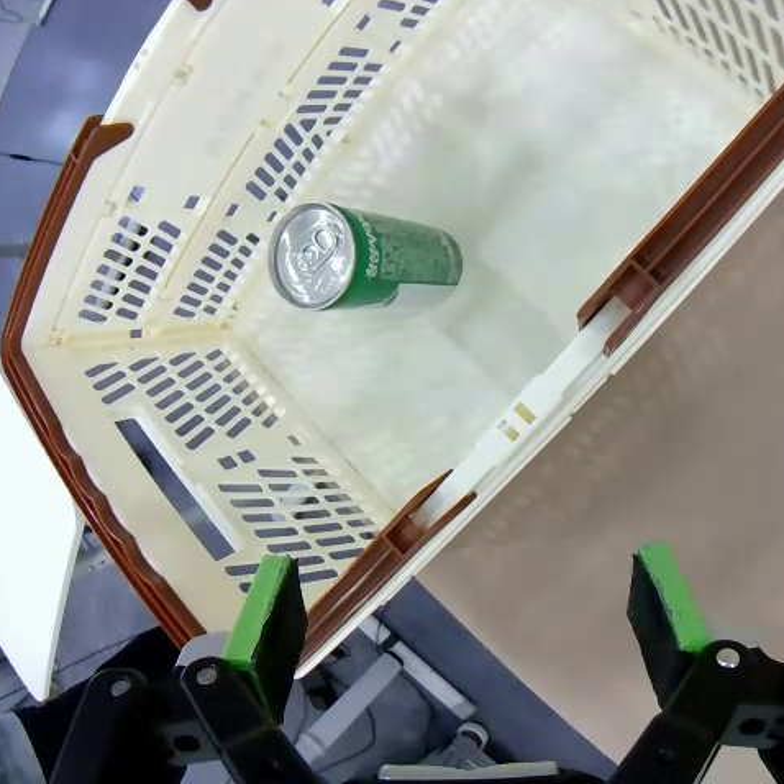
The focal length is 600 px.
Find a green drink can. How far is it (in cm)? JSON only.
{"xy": [335, 258], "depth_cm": 26.5}
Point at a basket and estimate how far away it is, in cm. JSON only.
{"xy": [223, 427], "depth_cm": 36.8}
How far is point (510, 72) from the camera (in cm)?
34.8
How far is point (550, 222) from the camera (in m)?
0.355
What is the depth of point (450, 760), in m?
1.450
